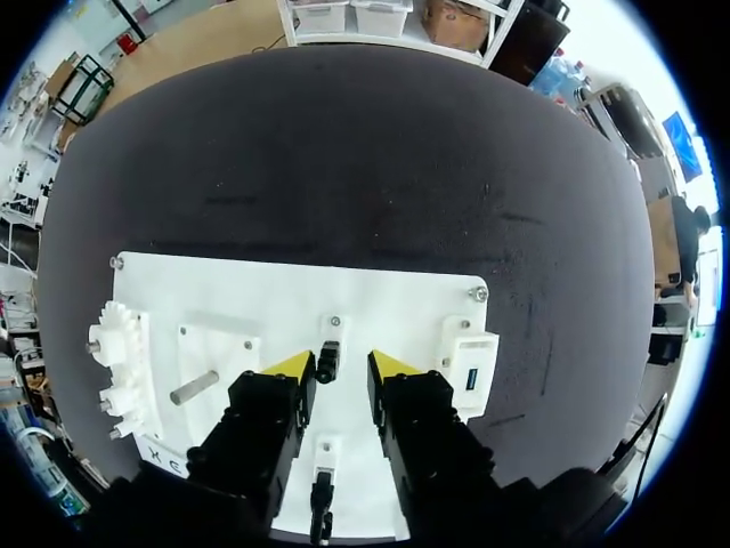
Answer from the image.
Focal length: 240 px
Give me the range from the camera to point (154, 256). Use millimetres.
136 millimetres

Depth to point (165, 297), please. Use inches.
5.2 inches

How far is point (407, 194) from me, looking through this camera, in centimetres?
14.7 centimetres

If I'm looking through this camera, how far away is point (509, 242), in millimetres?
144 millimetres

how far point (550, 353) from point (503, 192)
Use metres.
0.135 metres

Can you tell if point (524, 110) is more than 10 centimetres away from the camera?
Yes

